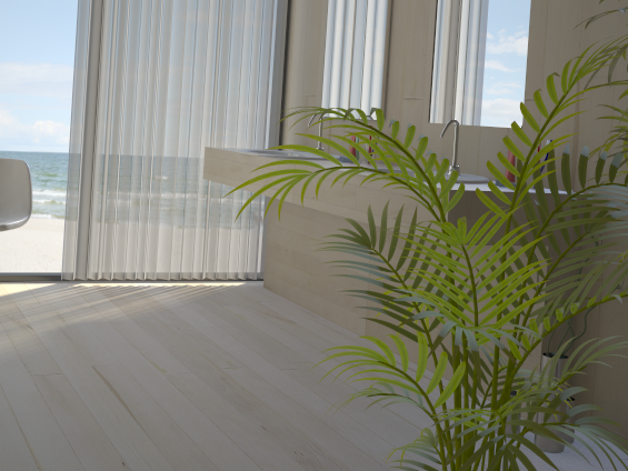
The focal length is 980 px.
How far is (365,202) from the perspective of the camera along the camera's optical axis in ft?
12.0

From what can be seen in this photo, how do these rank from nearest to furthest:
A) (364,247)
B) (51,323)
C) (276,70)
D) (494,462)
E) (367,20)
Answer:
(494,462) → (364,247) → (51,323) → (367,20) → (276,70)

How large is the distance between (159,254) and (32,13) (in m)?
10.4

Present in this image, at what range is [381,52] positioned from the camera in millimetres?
4590

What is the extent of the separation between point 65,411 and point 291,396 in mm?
802

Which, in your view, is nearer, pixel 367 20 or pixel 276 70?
pixel 367 20

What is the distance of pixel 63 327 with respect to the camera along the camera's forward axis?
4.26m

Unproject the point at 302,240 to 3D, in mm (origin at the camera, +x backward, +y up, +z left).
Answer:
(-5109, -23, 59)

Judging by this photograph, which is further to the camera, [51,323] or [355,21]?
[355,21]

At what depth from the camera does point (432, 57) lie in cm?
424

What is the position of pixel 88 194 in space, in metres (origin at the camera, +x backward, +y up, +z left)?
(-5.16, 0.21, 1.20)

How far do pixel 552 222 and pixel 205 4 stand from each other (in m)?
2.68

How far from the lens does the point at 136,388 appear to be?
345 cm

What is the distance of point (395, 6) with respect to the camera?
178 inches

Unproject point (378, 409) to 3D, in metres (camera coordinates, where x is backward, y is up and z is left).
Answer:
(-3.45, -0.58, -0.22)

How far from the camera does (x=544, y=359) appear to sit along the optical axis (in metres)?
3.14

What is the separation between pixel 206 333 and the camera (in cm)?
435

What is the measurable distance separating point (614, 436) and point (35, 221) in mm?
14041

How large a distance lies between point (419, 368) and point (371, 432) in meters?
1.45

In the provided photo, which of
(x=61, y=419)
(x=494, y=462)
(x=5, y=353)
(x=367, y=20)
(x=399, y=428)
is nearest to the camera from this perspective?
(x=494, y=462)

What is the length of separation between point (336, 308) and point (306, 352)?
638 mm

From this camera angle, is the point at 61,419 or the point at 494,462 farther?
the point at 61,419

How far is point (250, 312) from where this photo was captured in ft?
16.0
